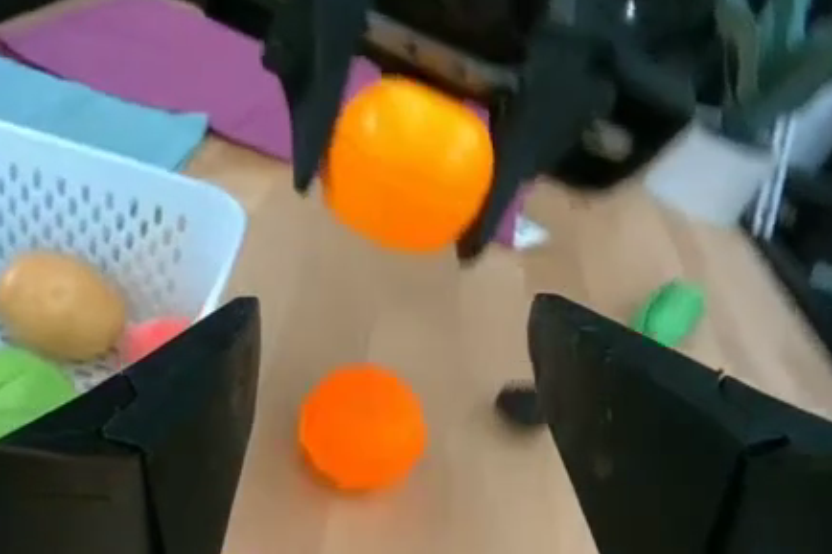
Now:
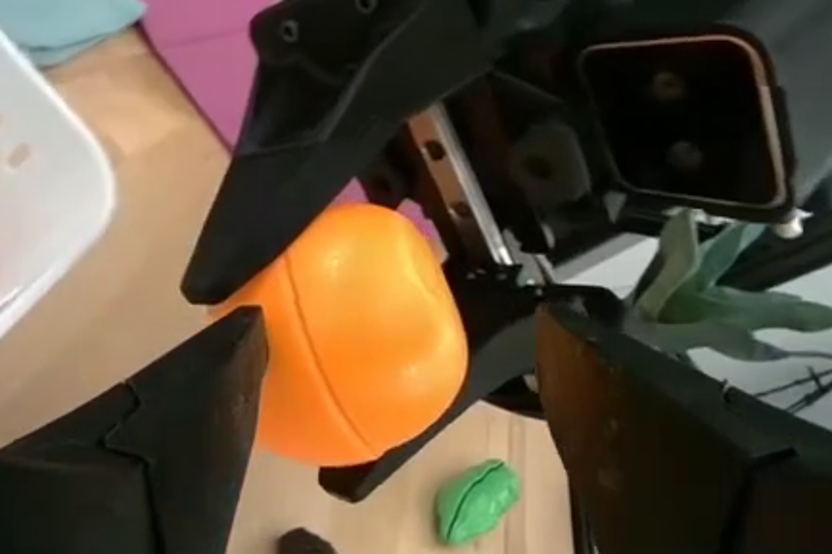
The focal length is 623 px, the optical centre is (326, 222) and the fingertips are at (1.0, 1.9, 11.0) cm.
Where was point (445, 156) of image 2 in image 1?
[421, 47]
